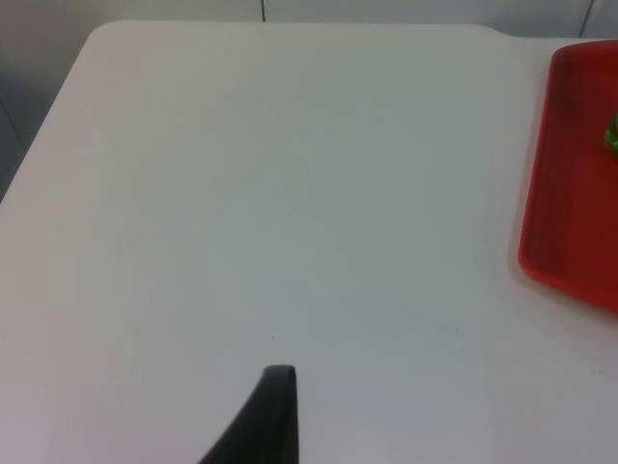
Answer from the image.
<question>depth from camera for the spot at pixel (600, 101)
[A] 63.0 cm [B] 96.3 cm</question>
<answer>A</answer>
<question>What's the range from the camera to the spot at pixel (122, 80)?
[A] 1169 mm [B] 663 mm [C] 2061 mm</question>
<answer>B</answer>
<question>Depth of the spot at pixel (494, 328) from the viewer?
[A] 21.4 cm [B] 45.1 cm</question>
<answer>B</answer>
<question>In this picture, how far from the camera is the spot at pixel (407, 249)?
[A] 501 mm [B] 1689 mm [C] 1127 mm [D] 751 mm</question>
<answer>A</answer>
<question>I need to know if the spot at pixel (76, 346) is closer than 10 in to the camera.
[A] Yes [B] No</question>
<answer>B</answer>
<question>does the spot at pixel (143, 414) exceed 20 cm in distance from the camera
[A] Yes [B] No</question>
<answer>A</answer>
